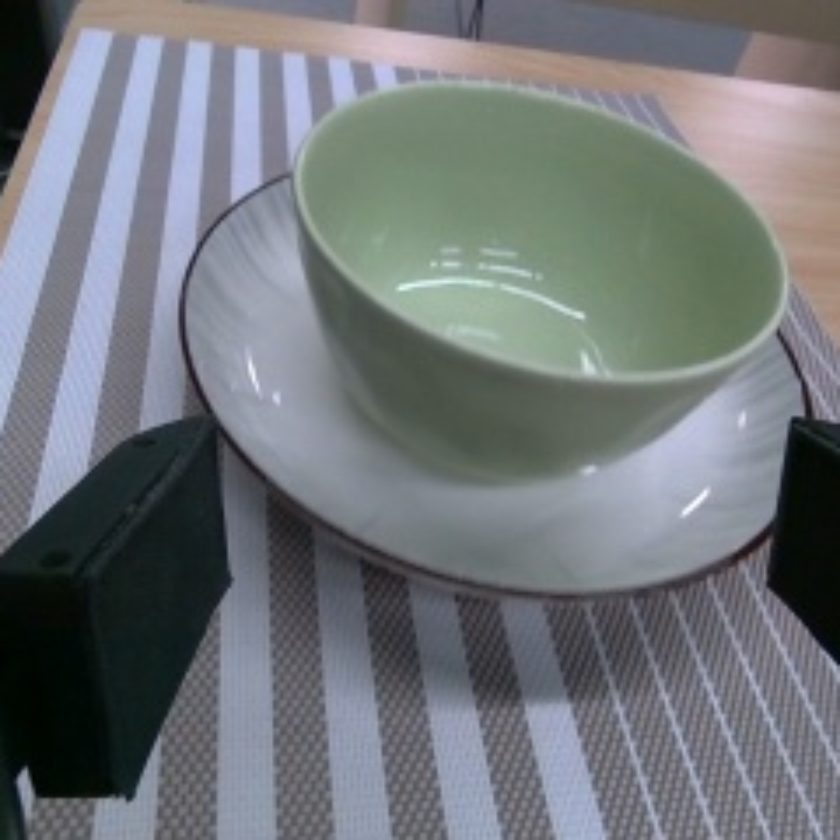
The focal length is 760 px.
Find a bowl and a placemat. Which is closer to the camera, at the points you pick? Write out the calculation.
Bowl: pixel (544, 267), depth ≈ 25.2 cm
Placemat: pixel (400, 708), depth ≈ 16.9 cm
Depths: 16.9 < 25.2
Answer: placemat
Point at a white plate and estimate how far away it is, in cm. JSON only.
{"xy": [628, 526], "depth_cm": 20.8}
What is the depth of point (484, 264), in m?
0.254
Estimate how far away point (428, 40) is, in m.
0.422
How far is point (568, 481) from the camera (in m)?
0.216
